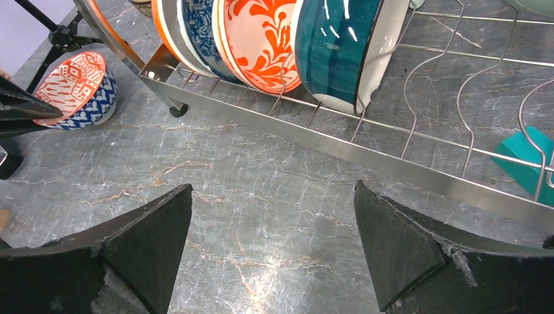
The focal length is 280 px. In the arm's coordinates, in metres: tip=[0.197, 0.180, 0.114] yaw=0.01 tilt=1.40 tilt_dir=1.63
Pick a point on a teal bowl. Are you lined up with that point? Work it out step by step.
Teal bowl: at (343, 34)
Spot straight below the gripper: (311, 235)
Error right in the image ≈ 0.048 m
Error up in the image ≈ 0.078 m
Image right, in the arm's axes = (cos(yaw), sin(yaw)) = (cos(0.01), sin(0.01)) = (1.000, 0.010)
Image up, in the arm's axes = (-sin(yaw), cos(yaw)) = (-0.010, 1.000)
Move = error right · image right + error up · image up = 0.048 · (1.000, 0.010) + 0.078 · (-0.010, 1.000) = (0.047, 0.078) m
Goal = tip + move = (0.197, 0.180) + (0.047, 0.078) = (0.244, 0.258) m
Distance to move = √(0.047² + 0.078²) = 0.091 m
Lined up (within 0.02 m)? 0.091 ≥ 0.02, so no
